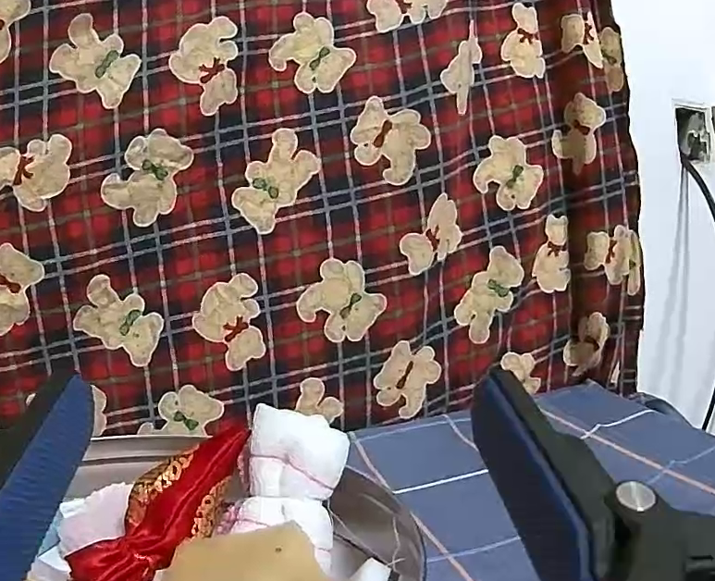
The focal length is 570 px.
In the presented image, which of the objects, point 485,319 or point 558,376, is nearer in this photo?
point 485,319

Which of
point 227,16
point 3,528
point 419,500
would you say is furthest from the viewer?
point 227,16

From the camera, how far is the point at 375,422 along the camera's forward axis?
0.517 metres

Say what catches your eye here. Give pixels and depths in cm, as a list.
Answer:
- white cloth [298, 460]: 27.8 cm
- pouch [162, 530]: 23.4 cm
- tin [405, 547]: 22.9 cm

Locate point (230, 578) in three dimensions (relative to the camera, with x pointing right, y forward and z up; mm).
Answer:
(-43, 188, -108)

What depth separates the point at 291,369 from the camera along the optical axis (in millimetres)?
486

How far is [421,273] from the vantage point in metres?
0.502

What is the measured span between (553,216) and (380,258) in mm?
195

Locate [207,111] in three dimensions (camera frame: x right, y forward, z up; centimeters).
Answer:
(-11.8, 42.3, 14.1)

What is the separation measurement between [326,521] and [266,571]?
0.082 m

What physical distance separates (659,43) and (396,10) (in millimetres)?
380

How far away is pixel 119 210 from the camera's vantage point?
1.349 ft

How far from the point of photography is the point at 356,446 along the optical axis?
1.559 ft

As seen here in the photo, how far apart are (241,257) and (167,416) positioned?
151 mm

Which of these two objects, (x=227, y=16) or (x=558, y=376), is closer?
(x=227, y=16)

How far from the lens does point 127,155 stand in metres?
0.404

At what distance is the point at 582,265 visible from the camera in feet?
1.824

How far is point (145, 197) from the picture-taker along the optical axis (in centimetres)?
41.9
